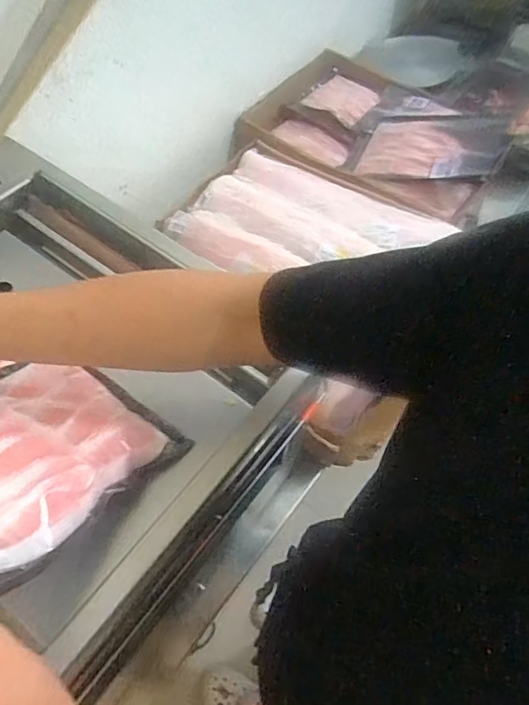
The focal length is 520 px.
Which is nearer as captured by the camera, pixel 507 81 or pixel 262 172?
pixel 262 172

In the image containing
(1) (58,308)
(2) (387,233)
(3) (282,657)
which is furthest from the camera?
(2) (387,233)

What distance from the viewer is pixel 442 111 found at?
1122 mm

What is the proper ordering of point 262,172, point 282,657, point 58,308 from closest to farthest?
point 58,308 < point 282,657 < point 262,172

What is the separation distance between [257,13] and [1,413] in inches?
44.20

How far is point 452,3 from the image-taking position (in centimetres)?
126.7

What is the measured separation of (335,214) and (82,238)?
1.786 feet

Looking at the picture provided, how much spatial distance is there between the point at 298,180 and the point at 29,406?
2.551ft

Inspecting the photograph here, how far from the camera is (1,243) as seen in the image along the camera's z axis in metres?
0.652

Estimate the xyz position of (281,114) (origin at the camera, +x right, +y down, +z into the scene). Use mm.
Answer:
(40, -556, 1219)

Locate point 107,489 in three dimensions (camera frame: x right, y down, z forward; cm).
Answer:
(-14.1, 12.3, 47.1)

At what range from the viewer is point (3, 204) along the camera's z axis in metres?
0.655

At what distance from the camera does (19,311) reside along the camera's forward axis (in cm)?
42.3

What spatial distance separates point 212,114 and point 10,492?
3.296 ft

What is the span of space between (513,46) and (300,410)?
123.0 cm

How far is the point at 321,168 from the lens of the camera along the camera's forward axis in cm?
112.0

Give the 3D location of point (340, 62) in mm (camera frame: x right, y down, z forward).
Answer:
(178, -679, 1222)

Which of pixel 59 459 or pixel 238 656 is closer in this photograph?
pixel 59 459

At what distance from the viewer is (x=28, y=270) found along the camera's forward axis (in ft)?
2.105

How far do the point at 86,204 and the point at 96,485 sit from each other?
359 millimetres

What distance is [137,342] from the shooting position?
44.6 cm

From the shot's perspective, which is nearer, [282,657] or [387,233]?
[282,657]

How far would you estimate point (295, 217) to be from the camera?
1.031m
